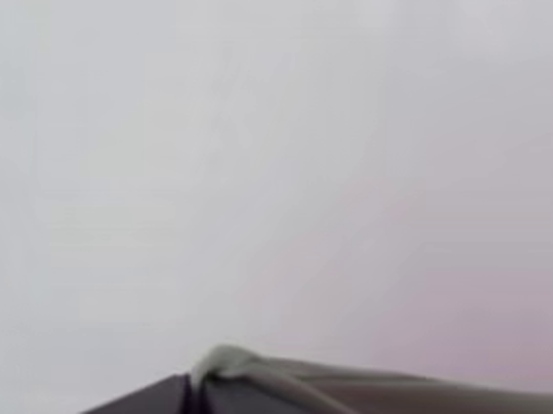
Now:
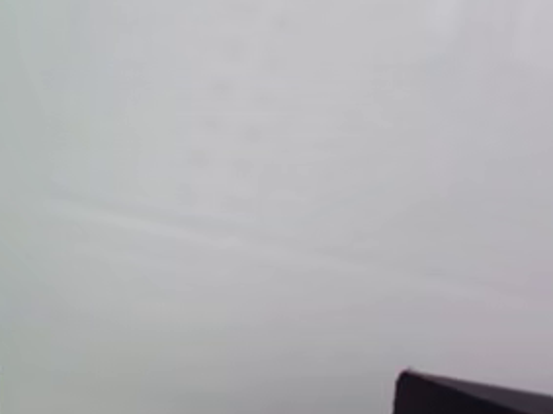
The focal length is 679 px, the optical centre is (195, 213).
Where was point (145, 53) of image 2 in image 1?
[1, 318]
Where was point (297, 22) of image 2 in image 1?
[165, 256]
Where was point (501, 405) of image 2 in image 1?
on the gripper
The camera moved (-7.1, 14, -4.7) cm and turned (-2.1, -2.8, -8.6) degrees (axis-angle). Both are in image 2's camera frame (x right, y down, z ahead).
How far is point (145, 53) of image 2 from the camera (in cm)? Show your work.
In image 1: (1, 318)
Lens distortion: too large to triangulate
Depth ≈ 44.6 cm
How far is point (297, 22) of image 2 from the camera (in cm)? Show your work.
In image 1: (165, 256)
Lens distortion: too large to triangulate
Depth ≈ 44.5 cm
